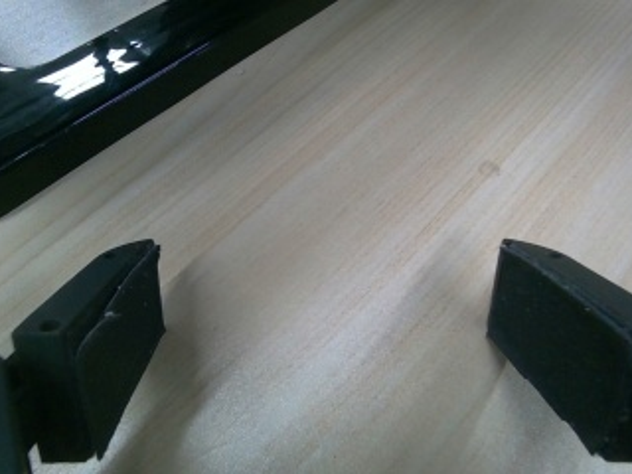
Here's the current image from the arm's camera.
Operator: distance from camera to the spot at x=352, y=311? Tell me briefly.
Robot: The z-distance from the camera to the spot at x=352, y=311 is 10.5 centimetres.
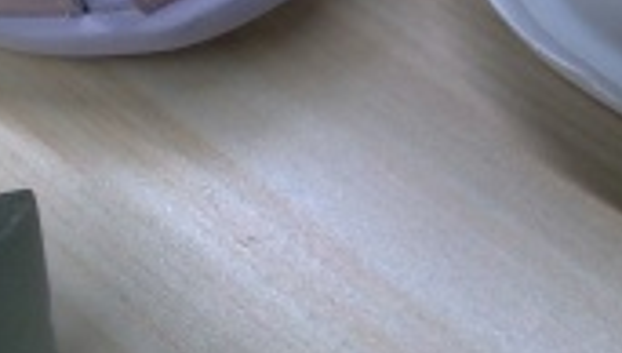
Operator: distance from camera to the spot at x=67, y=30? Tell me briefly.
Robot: The z-distance from the camera to the spot at x=67, y=30 is 10.5 centimetres.
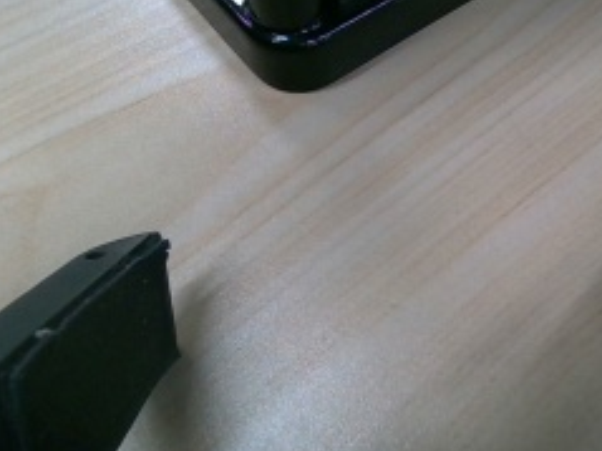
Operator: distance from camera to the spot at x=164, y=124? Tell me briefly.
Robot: The z-distance from the camera to the spot at x=164, y=124 is 12.3 centimetres.
